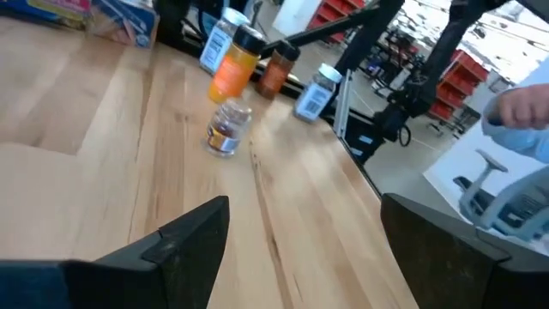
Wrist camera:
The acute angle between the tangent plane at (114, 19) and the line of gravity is 6°.
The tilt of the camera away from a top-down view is 62°.
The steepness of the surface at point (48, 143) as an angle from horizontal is 0°.
